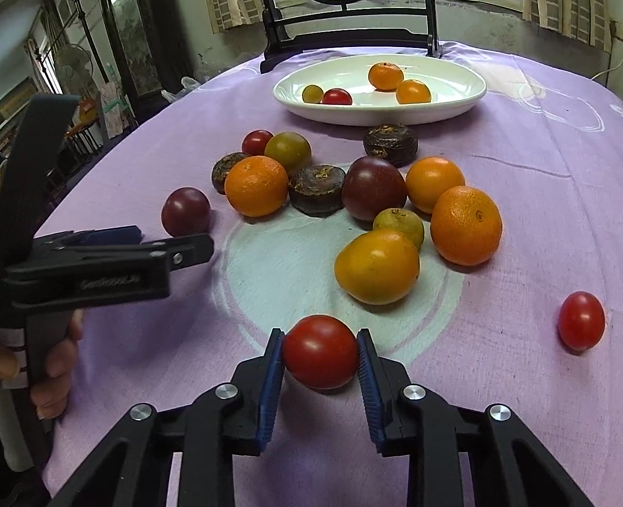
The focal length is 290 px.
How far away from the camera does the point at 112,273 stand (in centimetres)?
10.7

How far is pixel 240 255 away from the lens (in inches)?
7.38

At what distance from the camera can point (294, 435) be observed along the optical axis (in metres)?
0.11

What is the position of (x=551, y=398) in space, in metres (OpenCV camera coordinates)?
(0.113, 0.068, 0.088)

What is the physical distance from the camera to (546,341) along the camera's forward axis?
4.23 inches

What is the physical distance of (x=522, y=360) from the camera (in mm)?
106

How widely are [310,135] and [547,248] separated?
23.3 centimetres

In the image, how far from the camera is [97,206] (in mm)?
298

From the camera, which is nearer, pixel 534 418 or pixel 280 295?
pixel 534 418

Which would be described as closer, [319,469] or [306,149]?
[319,469]

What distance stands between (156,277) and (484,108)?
36.3 centimetres

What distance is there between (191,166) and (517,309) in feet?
1.05

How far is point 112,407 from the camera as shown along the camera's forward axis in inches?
5.10

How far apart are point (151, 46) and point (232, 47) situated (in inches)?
18.66

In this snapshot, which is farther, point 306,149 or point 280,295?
point 306,149

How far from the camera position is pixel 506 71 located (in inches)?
13.22

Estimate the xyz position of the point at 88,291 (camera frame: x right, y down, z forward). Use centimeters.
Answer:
(-9.8, 1.5, 9.9)
